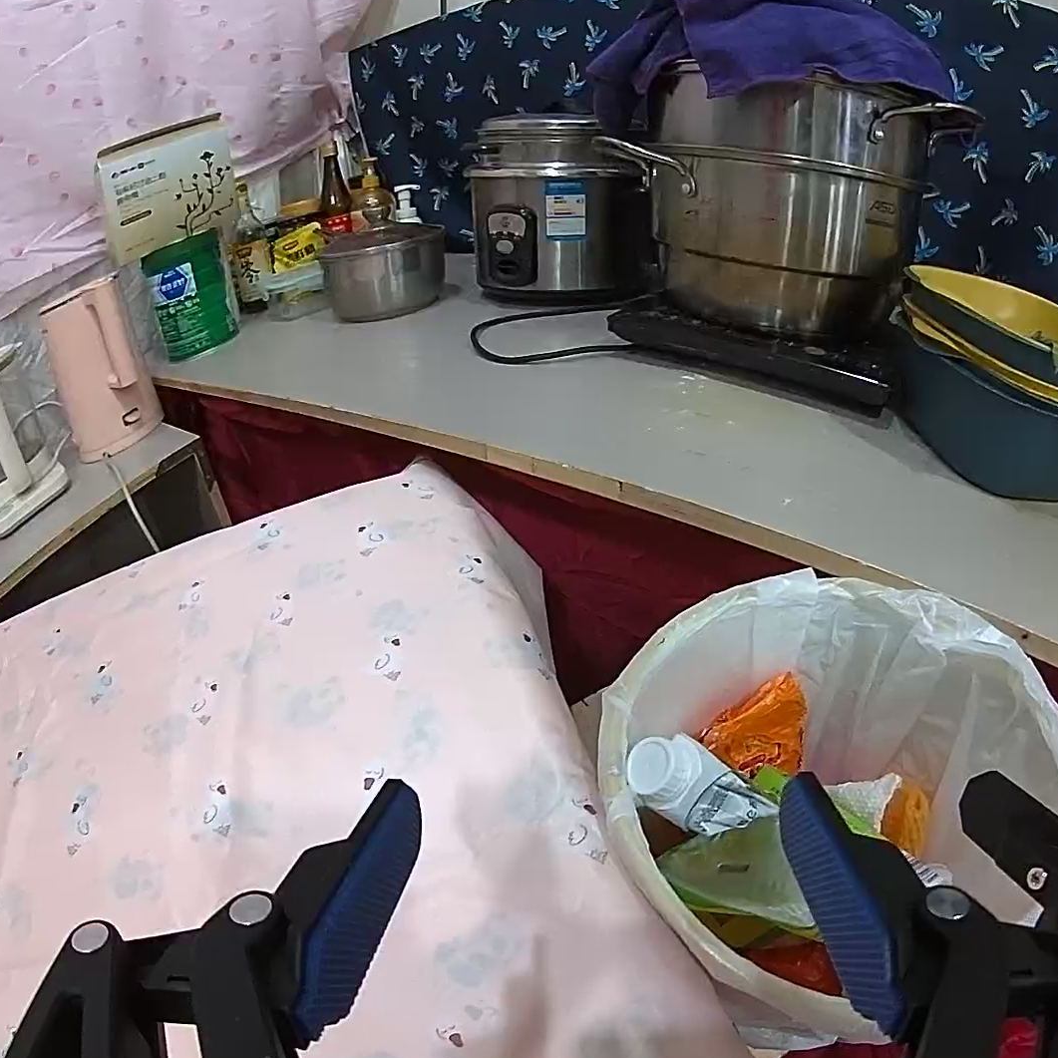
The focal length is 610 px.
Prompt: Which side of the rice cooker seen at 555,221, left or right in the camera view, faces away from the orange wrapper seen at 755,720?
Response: left

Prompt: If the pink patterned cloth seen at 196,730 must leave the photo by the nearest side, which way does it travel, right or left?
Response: left

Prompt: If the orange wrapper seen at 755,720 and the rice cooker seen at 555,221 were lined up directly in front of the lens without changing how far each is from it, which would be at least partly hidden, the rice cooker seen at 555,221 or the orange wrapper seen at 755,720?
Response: the rice cooker

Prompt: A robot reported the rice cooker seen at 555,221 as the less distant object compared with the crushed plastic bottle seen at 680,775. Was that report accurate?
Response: no

